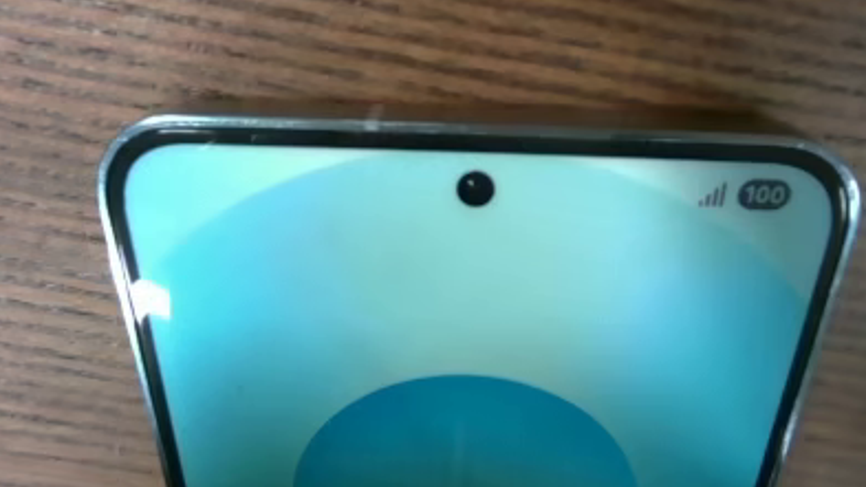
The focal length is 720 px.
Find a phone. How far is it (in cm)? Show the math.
Pixel: (477, 314)
Opposite edges: (148, 395), (798, 395)
Size in pixels = 798 - 148 = 650 px
Physical size ~ 6.8 cm
Distance from the camera = focal length * physical size / size in pixels = 720 * 6.8 / 650 = 7.5 cm
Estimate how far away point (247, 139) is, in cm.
6.3
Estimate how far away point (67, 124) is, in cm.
7.2
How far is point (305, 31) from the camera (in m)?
0.068
